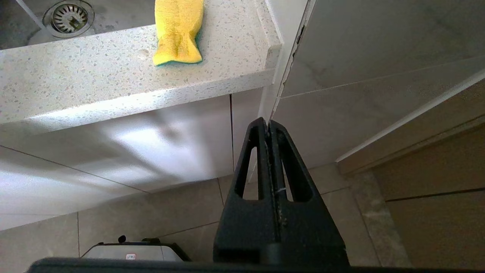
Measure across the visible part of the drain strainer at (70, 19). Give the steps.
Real size ~ 12.7 cm
Endpoints: (43, 19), (93, 19)
Size in pixels = 93 - 43 = 50 px
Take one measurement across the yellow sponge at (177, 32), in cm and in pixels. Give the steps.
Real size ~ 5.0 cm
Endpoints: (156, 32), (197, 33)
Size in pixels = sqrt((197 - 156)**2 + (33 - 32)**2) = 41 px
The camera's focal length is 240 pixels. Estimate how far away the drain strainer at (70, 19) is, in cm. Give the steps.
Depth = focal length * real size / size in pixels = 240 * 12.7 / 50 = 61.0 cm
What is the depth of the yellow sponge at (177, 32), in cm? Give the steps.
Depth = focal length * real size / size in pixels = 240 * 5.0 / 41 = 29.3 cm
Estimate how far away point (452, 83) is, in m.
0.50
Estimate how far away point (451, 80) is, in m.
0.48
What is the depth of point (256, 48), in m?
0.31
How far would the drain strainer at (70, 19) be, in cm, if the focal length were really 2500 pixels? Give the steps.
Depth = focal length * real size / size in pixels = 2500 * 12.7 / 50 = 635.0 cm
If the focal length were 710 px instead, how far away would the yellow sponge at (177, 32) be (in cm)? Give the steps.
Depth = focal length * real size / size in pixels = 710 * 5.0 / 41 = 86.6 cm
